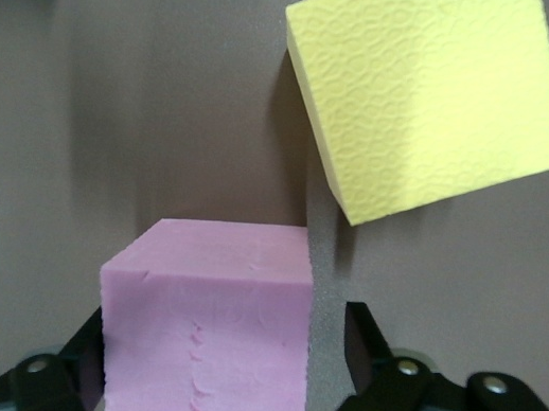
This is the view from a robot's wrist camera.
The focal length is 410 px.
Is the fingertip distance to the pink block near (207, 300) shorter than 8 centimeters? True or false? True
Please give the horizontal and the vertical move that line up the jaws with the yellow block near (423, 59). 5.2 centimeters right / 9.6 centimeters up
